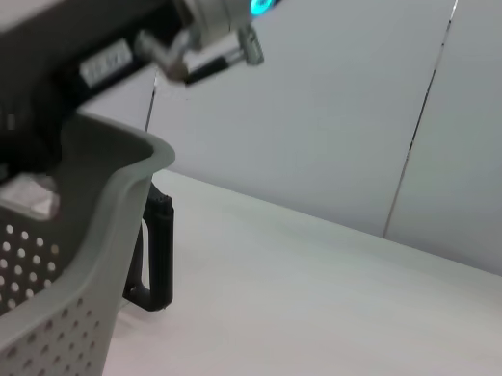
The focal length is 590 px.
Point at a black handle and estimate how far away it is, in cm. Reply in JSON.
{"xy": [152, 299], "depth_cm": 46.0}
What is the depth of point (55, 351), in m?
0.222
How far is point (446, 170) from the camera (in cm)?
83.2
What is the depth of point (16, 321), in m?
0.179
